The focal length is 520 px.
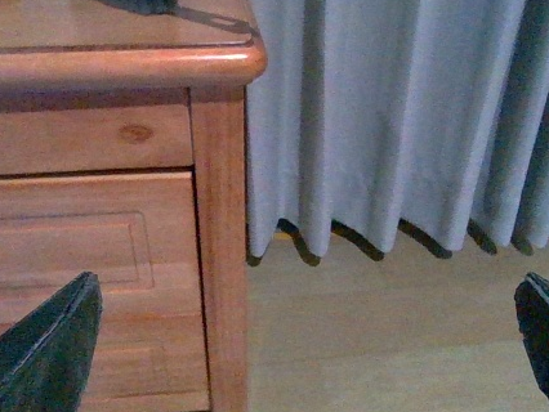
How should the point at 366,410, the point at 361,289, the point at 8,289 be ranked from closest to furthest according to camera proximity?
1. the point at 8,289
2. the point at 366,410
3. the point at 361,289

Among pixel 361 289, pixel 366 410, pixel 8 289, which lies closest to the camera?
pixel 8 289

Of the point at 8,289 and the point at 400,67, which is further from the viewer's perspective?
the point at 400,67

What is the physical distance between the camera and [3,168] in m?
0.348

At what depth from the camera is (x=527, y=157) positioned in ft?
2.671

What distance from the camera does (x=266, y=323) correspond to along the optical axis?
0.805m

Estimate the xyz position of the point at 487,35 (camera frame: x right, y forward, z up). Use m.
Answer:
(0.296, 0.703, 0.238)

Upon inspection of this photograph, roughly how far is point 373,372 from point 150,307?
0.416 metres

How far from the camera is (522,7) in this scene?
681 millimetres

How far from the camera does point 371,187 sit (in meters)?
0.873

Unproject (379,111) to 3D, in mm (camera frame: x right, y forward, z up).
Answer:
(163, 793, 148)

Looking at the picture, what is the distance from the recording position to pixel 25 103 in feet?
1.056

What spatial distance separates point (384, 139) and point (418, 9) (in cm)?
21.0

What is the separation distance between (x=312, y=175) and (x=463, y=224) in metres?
0.284

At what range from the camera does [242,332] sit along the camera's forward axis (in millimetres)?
470

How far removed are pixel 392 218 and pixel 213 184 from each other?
0.545m

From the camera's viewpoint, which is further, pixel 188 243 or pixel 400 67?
pixel 400 67

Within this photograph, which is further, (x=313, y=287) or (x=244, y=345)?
(x=313, y=287)

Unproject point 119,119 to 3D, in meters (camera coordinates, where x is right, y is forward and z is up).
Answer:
(-0.103, 0.337, 0.058)

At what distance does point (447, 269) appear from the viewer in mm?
903

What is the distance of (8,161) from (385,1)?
1.811ft

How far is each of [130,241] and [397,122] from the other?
502mm

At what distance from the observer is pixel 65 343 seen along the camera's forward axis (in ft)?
0.281
